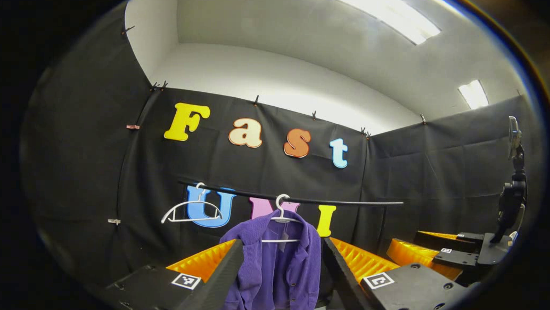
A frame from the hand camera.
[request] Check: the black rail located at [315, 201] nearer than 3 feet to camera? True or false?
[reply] True
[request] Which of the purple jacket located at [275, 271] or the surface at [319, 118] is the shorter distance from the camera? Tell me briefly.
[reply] The purple jacket located at [275, 271], I think.
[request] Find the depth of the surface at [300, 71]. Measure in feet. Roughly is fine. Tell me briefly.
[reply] I'd estimate 6 feet.
